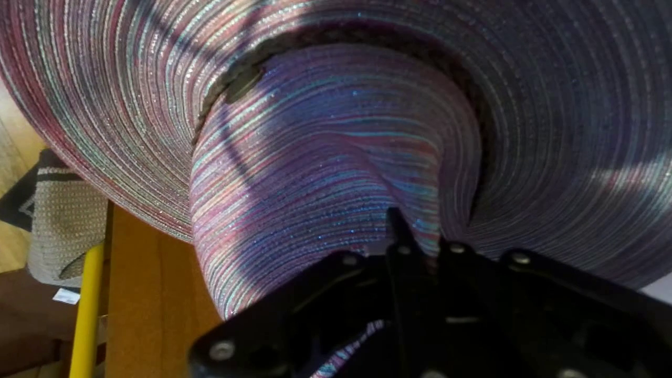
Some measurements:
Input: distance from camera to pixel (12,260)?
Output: 1736 mm.
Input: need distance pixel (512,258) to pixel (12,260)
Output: 2240 mm.
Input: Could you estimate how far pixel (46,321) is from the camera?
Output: 2006 mm.
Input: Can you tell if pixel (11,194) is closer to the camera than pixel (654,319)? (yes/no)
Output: No.
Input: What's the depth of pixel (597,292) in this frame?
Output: 103 mm.
